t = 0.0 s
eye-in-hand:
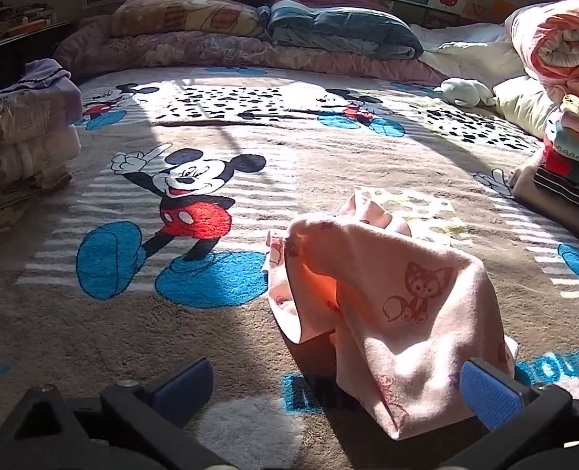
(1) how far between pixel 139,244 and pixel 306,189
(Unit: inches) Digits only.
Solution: 8.9
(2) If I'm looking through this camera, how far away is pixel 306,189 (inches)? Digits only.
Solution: 20.1
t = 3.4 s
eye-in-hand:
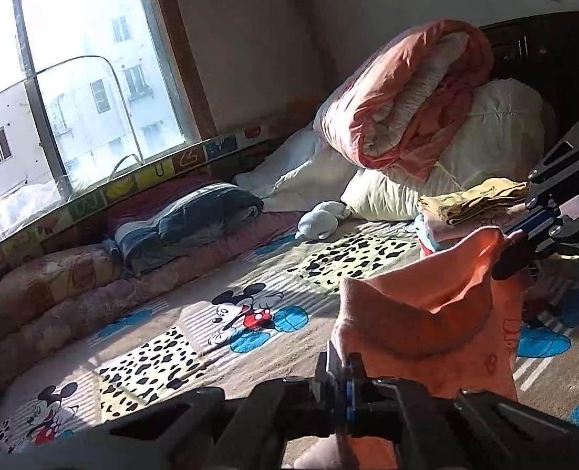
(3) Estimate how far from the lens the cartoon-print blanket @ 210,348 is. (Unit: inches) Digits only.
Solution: 32.2
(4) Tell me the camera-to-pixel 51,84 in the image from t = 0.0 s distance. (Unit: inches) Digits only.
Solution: 17.6
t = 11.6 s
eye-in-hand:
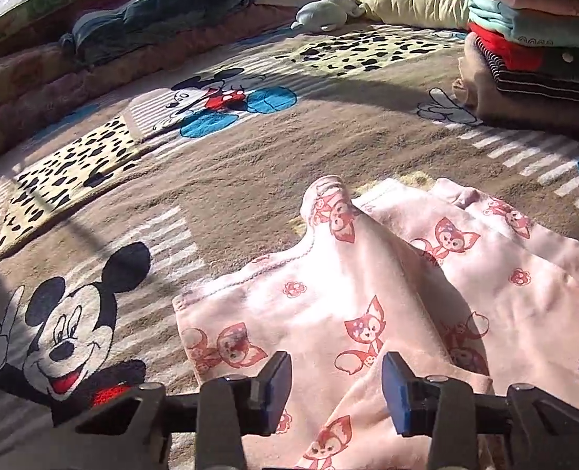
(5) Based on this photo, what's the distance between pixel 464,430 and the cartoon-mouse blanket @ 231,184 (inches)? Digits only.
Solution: 14.3
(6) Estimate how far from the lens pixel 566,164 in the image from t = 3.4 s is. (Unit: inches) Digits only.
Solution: 8.2
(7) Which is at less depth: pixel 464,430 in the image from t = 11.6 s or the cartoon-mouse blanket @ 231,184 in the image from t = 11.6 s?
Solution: pixel 464,430 in the image from t = 11.6 s
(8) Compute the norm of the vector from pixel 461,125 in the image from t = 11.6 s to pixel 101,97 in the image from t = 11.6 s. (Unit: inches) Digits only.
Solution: 34.6
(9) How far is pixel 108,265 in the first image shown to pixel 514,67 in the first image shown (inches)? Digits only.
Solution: 52.8
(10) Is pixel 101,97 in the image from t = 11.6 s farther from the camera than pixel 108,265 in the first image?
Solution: Yes
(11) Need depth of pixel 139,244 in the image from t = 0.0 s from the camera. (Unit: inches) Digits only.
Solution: 15.4
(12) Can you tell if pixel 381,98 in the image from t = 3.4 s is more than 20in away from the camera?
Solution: Yes
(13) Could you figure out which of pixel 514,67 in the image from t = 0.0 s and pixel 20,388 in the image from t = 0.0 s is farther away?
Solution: pixel 514,67 in the image from t = 0.0 s
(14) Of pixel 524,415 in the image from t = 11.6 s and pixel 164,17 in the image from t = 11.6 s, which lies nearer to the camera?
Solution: pixel 524,415 in the image from t = 11.6 s
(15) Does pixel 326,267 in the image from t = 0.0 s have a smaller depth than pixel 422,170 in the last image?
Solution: Yes
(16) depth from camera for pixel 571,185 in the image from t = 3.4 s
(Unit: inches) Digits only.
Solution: 8.1
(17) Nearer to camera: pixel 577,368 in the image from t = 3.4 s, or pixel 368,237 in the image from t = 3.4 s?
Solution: pixel 577,368 in the image from t = 3.4 s
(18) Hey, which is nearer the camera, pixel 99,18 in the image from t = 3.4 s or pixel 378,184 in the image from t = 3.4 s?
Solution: pixel 378,184 in the image from t = 3.4 s
